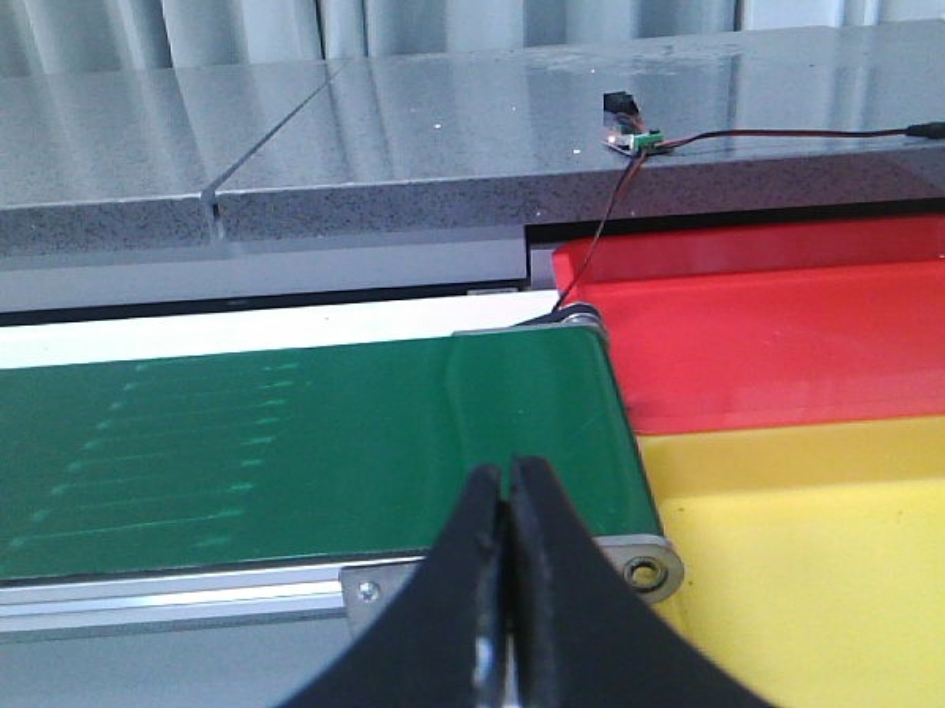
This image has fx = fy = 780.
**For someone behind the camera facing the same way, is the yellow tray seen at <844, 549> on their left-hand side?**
no

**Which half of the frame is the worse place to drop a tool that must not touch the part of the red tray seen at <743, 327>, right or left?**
right

